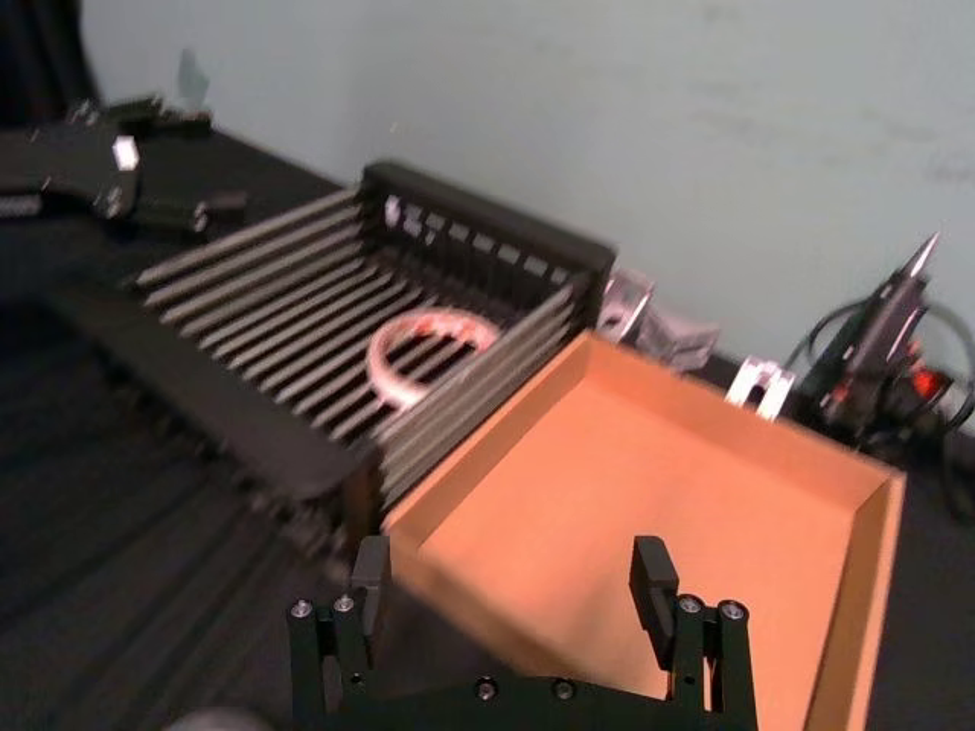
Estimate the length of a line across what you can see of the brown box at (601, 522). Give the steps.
Physical size ≈ 20.6 cm
Opposite edges: (449, 455), (877, 644)
Size in pixels = √((877 - 449)² + (644 - 455)²) = 468 px
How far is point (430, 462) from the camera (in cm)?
30.9
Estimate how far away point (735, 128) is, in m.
0.39
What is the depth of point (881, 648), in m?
0.29
